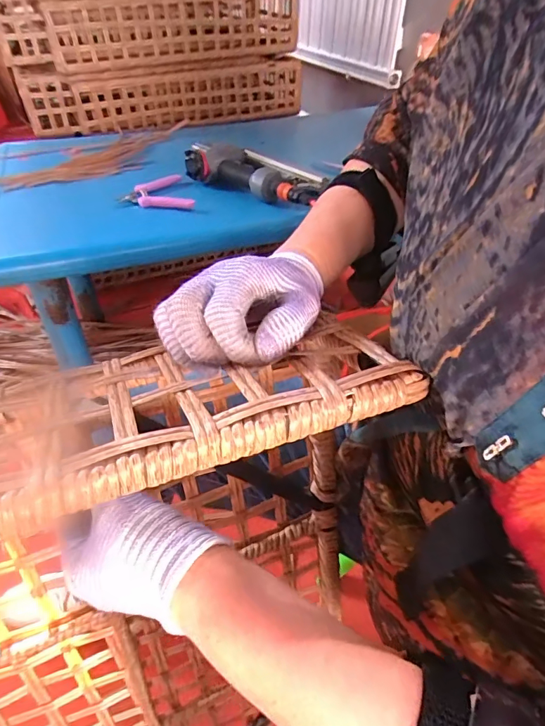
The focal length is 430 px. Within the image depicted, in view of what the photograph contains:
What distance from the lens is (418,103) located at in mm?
336

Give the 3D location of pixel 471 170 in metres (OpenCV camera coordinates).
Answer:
(0.100, -0.097, 0.220)

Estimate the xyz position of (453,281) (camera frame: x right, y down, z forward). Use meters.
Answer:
(0.094, -0.042, 0.223)

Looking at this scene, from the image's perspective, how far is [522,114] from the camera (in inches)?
7.59

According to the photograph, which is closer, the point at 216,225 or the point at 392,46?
the point at 216,225

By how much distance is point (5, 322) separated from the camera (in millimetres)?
1300

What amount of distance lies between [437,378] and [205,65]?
119.5cm

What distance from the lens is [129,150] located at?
929 millimetres

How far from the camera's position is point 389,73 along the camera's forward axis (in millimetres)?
1380

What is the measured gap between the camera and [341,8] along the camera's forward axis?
1.590 m

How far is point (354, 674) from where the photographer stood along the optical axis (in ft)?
0.610

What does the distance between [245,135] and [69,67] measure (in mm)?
451

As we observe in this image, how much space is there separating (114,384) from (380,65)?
64.41 inches

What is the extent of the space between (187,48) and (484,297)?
1174 millimetres

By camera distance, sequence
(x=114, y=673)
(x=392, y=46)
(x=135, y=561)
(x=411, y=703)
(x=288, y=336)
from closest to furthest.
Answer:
(x=411, y=703) → (x=135, y=561) → (x=288, y=336) → (x=114, y=673) → (x=392, y=46)

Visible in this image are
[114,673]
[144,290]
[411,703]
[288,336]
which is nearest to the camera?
[411,703]

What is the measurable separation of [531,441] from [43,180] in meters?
0.916

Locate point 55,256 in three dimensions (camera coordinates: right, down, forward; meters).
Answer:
(-0.315, -0.154, 0.619)

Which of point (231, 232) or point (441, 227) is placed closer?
point (441, 227)

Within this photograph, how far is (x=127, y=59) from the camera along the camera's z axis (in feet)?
3.464

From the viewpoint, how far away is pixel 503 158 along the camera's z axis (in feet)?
0.660

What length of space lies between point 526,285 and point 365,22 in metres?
1.787

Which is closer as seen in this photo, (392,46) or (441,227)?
(441,227)
